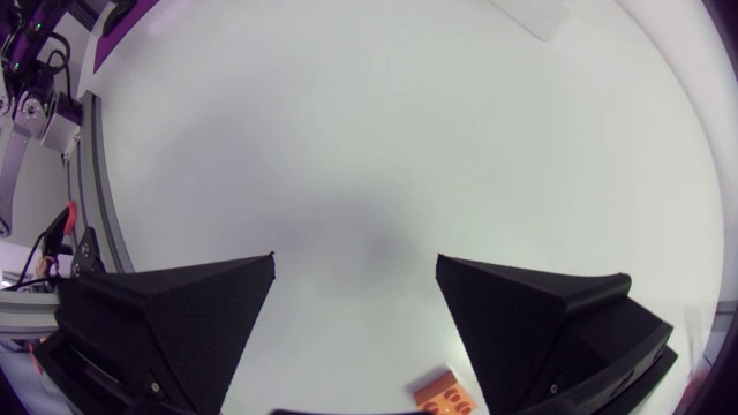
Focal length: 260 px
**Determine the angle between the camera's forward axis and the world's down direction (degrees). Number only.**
9

